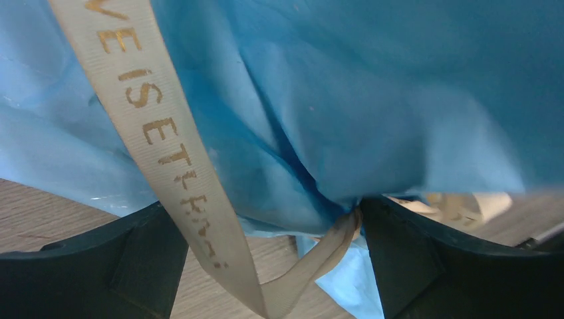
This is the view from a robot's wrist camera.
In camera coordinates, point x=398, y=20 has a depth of 10.3 centimetres.
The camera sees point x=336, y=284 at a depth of 19.5 centimetres.
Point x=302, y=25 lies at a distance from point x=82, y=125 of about 10.6 centimetres.
